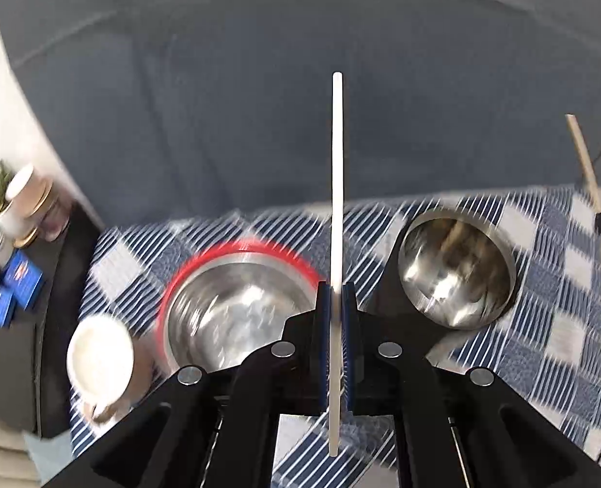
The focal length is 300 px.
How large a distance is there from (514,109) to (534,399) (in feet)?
1.263

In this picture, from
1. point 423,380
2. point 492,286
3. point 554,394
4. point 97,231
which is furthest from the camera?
point 97,231

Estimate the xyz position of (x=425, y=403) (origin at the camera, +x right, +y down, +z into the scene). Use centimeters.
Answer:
(2.7, 3.8, 5.7)

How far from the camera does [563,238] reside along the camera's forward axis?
15.07 inches

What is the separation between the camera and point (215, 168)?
13.69 inches

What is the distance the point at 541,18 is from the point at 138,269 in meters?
0.603

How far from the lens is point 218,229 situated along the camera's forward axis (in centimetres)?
41.6

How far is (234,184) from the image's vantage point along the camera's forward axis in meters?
0.374

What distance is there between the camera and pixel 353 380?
0.071 m

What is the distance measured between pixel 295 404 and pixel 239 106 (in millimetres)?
282

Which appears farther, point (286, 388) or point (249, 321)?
point (249, 321)

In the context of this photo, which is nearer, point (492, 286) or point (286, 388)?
point (286, 388)

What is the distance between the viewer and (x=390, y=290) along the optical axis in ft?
0.707

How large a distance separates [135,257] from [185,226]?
91mm

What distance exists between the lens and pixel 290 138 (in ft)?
1.048

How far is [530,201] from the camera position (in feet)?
1.375

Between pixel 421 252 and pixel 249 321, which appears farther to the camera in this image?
pixel 249 321

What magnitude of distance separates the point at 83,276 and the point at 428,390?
0.480 m

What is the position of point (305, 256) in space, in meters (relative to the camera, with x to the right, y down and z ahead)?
(0.007, 0.016, 0.390)

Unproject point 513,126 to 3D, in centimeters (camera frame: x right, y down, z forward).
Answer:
(28.8, -15.7, 30.6)

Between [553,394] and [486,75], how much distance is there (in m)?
0.421

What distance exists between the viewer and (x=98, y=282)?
37.4 cm

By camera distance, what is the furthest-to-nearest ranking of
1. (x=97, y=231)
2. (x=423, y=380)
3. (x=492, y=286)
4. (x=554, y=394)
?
(x=97, y=231), (x=554, y=394), (x=492, y=286), (x=423, y=380)
